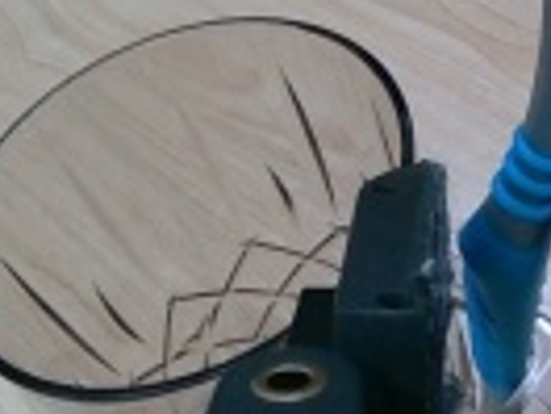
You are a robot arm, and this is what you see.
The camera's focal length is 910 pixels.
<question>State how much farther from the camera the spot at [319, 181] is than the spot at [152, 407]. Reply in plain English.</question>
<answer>7.2 centimeters.</answer>
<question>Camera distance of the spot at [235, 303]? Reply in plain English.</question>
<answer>About 22.6 centimeters from the camera.</answer>
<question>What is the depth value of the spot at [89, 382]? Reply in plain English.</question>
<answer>Roughly 17.5 centimeters from the viewpoint.</answer>
